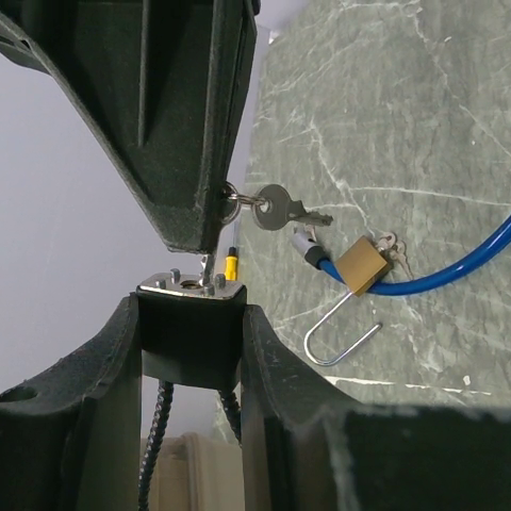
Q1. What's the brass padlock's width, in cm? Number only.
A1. 4.6

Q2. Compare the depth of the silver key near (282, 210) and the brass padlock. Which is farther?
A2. brass padlock

